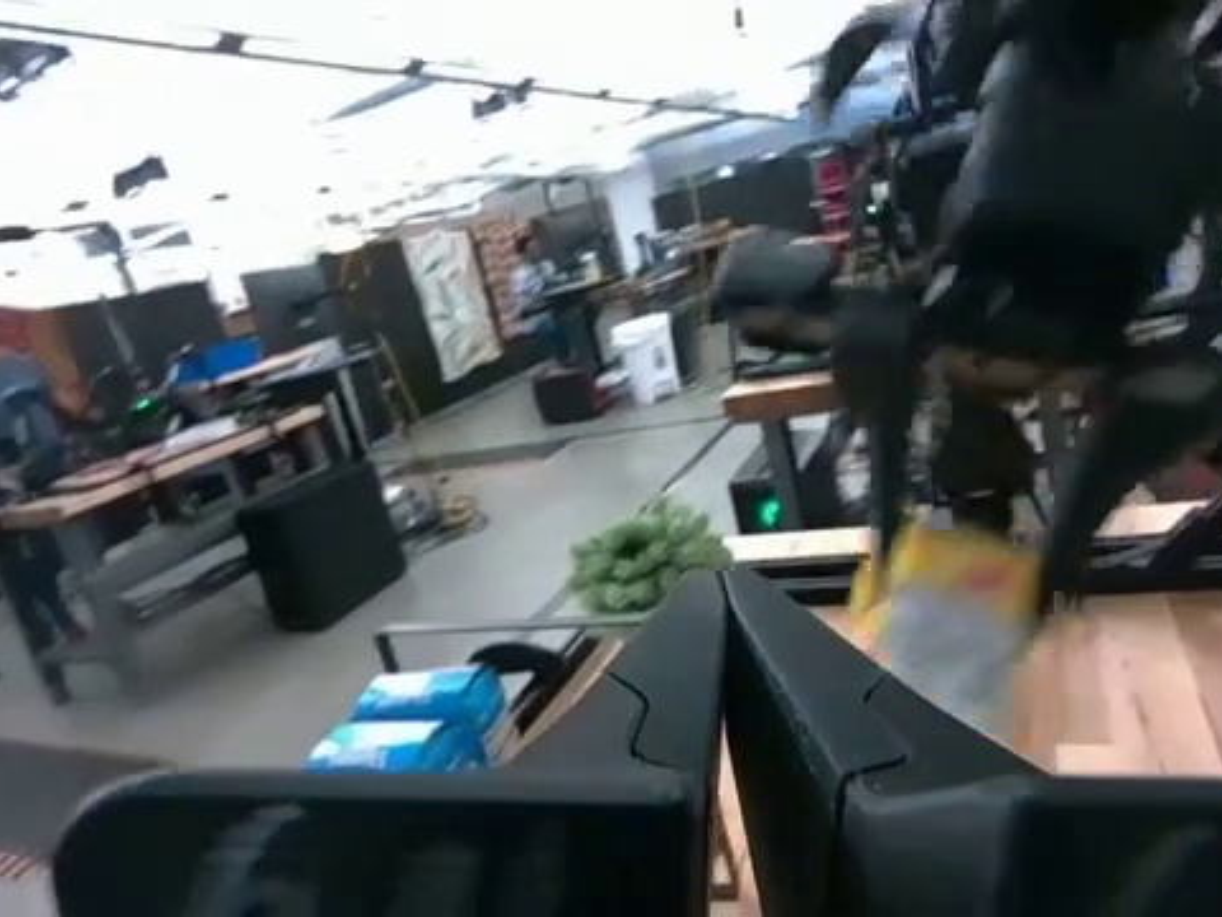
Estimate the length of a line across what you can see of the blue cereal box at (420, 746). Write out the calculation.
Real size ≈ 8.0 cm
Edges: (316, 746), (479, 746)
Size in pixels = 479 − 316 = 163 px
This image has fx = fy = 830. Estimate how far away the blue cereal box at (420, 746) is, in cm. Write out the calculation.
Distance from the camera = focal length × real size / size in pixels = 830 × 8.0 / 163 = 40.7 cm
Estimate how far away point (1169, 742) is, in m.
0.51
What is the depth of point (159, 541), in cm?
356.3
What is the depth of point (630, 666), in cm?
7.6
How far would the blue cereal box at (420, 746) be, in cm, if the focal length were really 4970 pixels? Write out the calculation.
Distance from the camera = focal length × real size / size in pixels = 4970 × 8.0 / 163 = 243.9 cm
